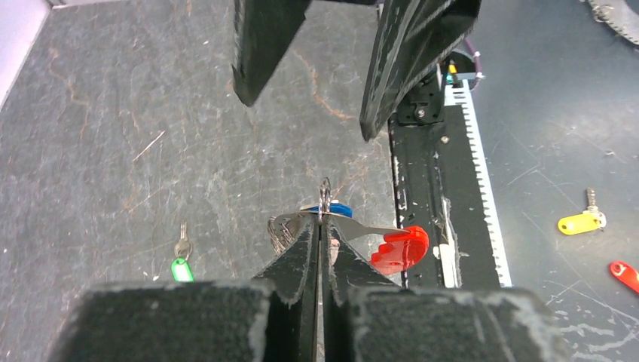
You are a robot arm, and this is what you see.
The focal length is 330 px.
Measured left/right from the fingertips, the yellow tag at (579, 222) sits 32.5 centimeters to the right.
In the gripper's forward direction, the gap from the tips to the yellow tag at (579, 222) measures 13.7 centimeters.
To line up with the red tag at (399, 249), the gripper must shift right.
